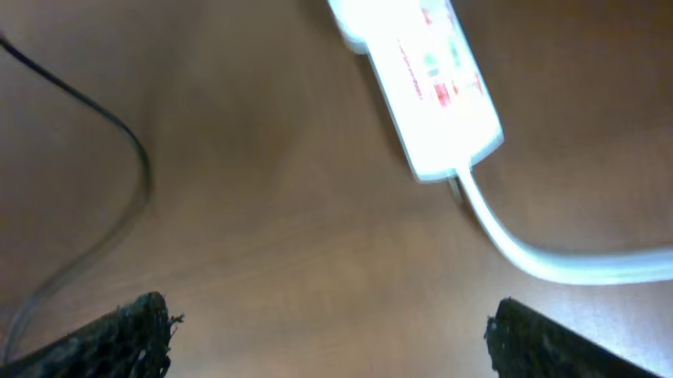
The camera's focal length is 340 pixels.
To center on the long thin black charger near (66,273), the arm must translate left.
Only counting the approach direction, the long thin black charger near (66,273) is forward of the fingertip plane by 15.9 cm.
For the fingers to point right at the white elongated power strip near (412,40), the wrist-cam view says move up.
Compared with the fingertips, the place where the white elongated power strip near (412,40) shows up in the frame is higher.
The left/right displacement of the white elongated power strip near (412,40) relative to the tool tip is 5.3 cm to the right.
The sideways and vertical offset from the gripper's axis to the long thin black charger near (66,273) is 22.9 cm to the left and 11.6 cm down.
